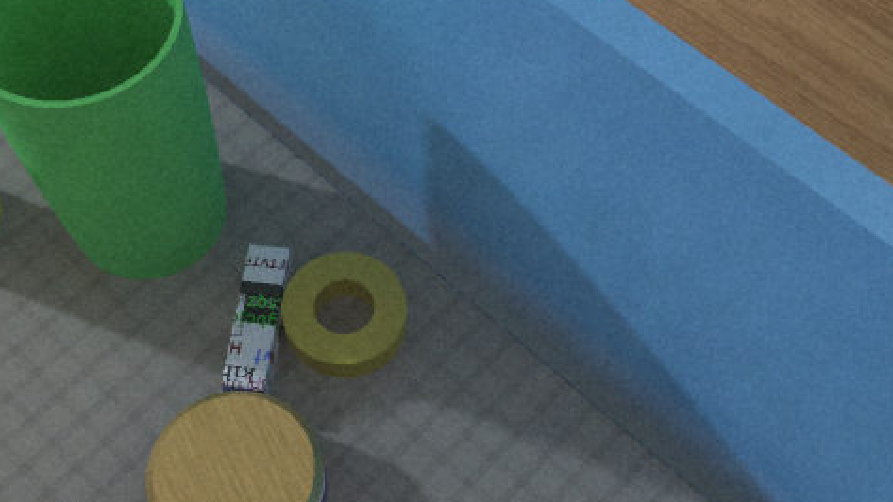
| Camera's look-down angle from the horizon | 61° |
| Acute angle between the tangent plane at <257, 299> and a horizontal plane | 0° |
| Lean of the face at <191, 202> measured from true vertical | 3° |
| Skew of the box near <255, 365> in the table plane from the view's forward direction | 2° |
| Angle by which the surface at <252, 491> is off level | 0° |
